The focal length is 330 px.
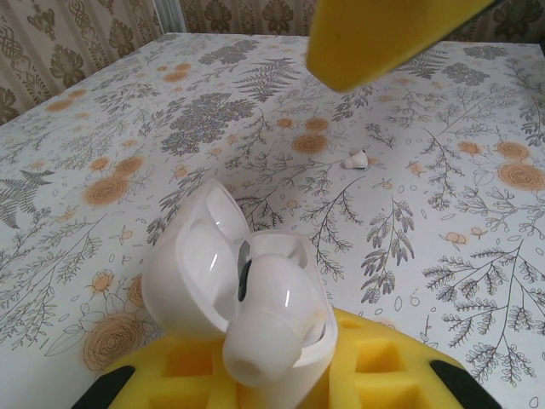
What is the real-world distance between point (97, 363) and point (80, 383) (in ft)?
0.04

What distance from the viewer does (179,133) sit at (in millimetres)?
411

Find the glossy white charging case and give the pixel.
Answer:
(231, 282)

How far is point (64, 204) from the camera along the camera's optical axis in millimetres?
331

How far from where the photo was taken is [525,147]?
0.33 metres

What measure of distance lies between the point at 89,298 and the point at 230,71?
417mm

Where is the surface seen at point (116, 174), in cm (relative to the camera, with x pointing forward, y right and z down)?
(36.1, -17.4, -3.4)

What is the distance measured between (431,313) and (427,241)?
0.06 m

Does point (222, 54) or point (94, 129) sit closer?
point (94, 129)

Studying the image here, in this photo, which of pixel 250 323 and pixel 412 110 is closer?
pixel 250 323

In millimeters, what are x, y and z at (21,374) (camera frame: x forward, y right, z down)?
(210, -162, 108)

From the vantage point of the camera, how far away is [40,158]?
15.71 inches

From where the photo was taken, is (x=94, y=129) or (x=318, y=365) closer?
(x=318, y=365)

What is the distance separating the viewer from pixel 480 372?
0.608 ft

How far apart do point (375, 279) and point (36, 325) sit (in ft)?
0.80

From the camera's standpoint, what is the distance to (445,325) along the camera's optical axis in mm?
206

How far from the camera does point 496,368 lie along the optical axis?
18.6cm

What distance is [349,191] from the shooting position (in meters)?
0.30
